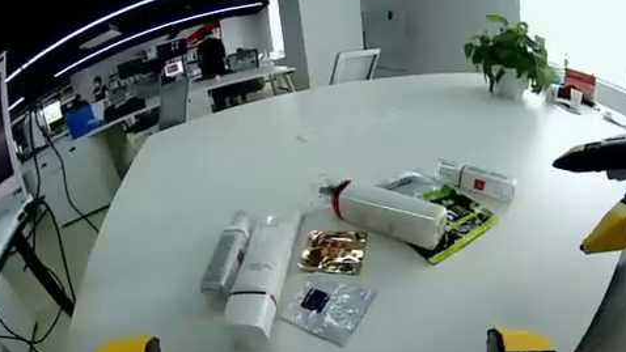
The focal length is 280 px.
Seen from the camera, the white bottle at x=410, y=219 lies at a depth of twenty-seven centimetres.
To grasp the white bottle at x=410, y=219, the gripper must open about five centimetres.
